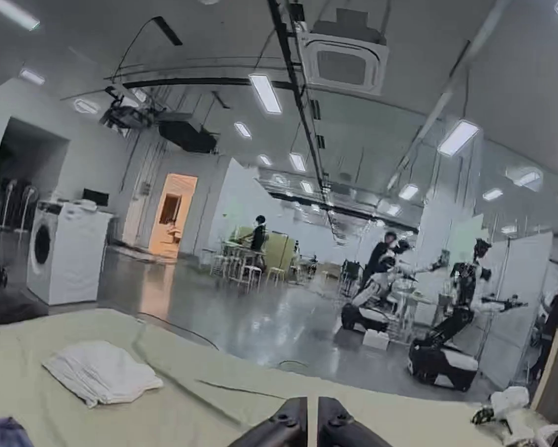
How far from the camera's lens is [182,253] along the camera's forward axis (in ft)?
22.285

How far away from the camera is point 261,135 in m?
7.482

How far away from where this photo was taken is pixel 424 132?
5.187 metres

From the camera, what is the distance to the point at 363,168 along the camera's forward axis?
7.459 metres

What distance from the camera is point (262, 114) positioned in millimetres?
7037

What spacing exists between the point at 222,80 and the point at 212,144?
8.261 ft

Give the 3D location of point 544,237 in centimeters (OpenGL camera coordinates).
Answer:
(260.3, 2.7, -191.7)

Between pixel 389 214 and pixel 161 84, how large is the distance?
622.7 cm

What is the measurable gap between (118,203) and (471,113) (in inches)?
332.63

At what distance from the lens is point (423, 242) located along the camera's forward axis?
5.380 metres

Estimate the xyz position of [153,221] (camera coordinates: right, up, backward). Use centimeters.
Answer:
(-330.1, 17.7, -700.3)

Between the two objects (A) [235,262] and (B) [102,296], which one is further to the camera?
(A) [235,262]

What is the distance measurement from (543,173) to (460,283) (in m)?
5.690

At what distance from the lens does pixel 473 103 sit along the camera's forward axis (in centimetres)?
438.3

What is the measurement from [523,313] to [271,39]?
16.618ft

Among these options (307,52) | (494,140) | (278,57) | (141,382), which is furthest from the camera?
(494,140)

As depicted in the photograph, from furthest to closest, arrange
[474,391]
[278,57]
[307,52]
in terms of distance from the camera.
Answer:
1. [278,57]
2. [307,52]
3. [474,391]

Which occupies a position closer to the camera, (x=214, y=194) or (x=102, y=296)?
(x=102, y=296)

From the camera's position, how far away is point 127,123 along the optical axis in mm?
6561

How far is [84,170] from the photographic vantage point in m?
5.766

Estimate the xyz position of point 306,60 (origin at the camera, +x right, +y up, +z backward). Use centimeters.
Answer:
(26.9, 204.5, -314.3)

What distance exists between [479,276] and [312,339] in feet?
6.095

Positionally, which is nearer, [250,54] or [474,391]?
[474,391]
